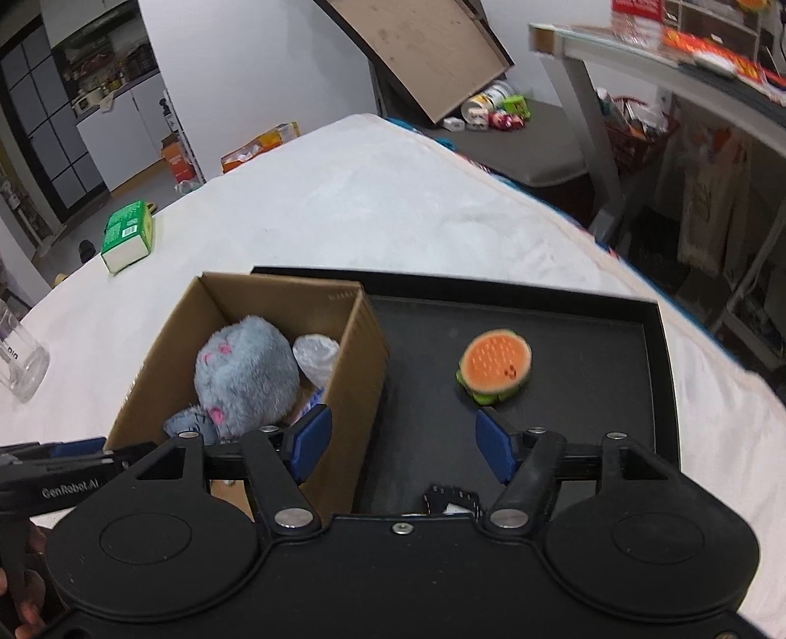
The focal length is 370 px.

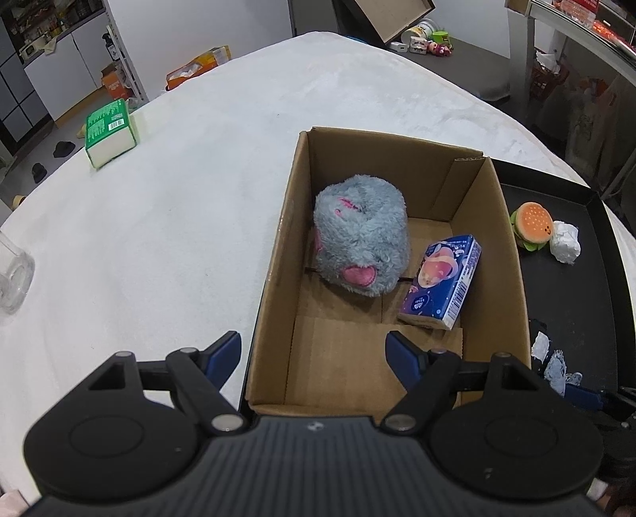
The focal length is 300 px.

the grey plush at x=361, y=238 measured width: 7 centimeters
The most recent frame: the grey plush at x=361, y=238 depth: 20 centimeters
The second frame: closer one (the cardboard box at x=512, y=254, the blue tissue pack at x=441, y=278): the cardboard box
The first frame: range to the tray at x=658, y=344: 26 centimeters
